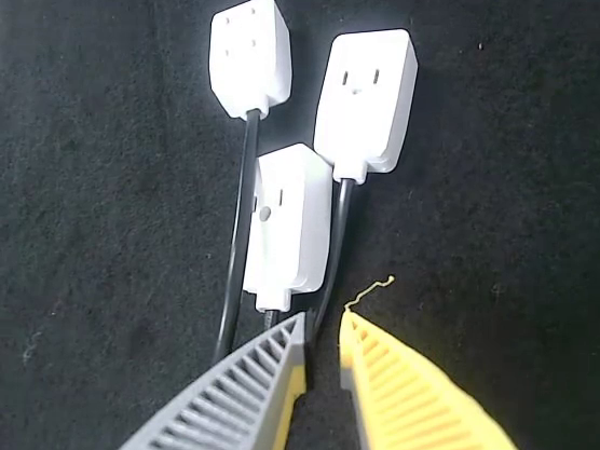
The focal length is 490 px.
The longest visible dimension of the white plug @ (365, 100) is 5.4 cm.
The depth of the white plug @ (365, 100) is 17.0 cm.
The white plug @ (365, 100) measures 3.2 cm across.
